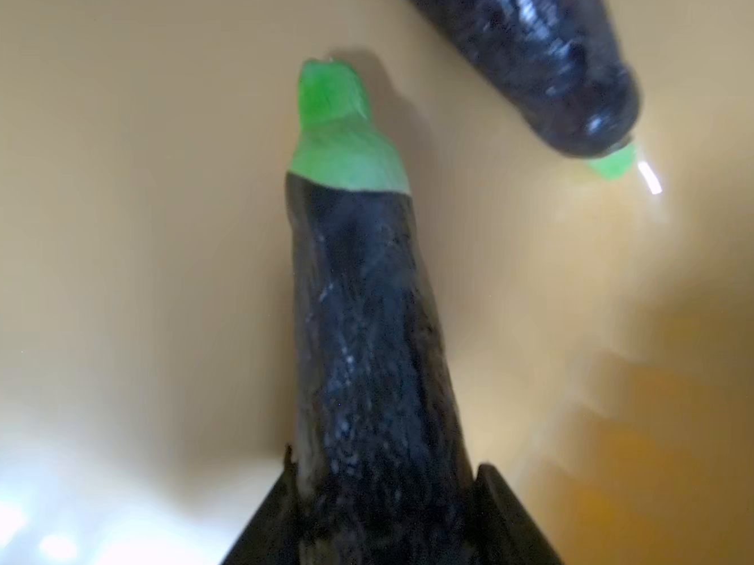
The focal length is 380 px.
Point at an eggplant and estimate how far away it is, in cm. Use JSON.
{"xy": [385, 473], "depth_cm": 6.8}
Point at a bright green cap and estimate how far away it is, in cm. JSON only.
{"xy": [351, 171], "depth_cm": 8.1}
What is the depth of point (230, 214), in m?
0.093
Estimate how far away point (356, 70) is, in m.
0.102
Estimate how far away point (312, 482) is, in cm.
7.0
